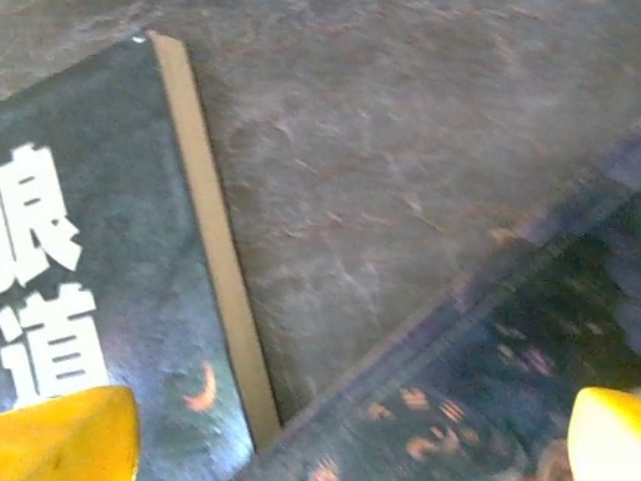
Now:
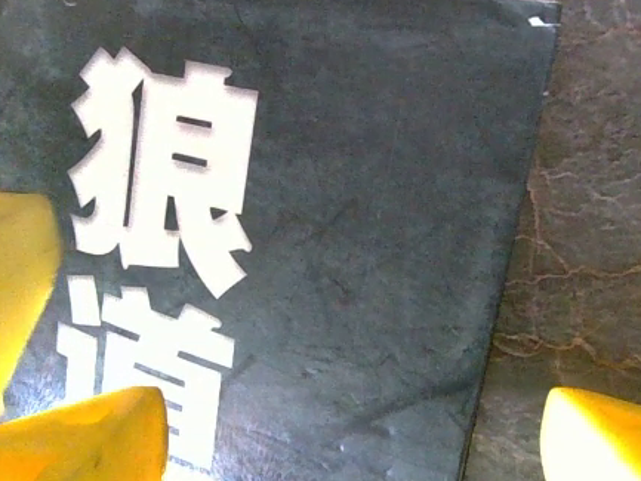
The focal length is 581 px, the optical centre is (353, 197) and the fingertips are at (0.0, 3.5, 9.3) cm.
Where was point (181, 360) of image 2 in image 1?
[70, 322]
